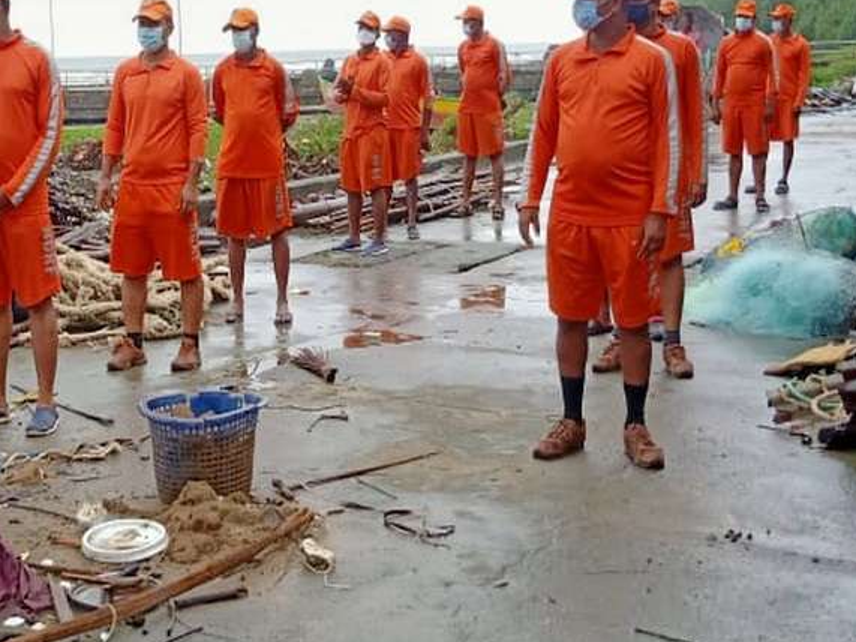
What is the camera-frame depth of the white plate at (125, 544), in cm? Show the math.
Edges: (79, 541), (169, 541)
Actual size across the line of sight ≈ 33.6 cm
Size in the image = 169 - 79 = 90 px
Focal length ≈ 1270 px
Distance = focal length × actual size / size in the image = 1270 × 33.6 / 90 = 474.1 cm
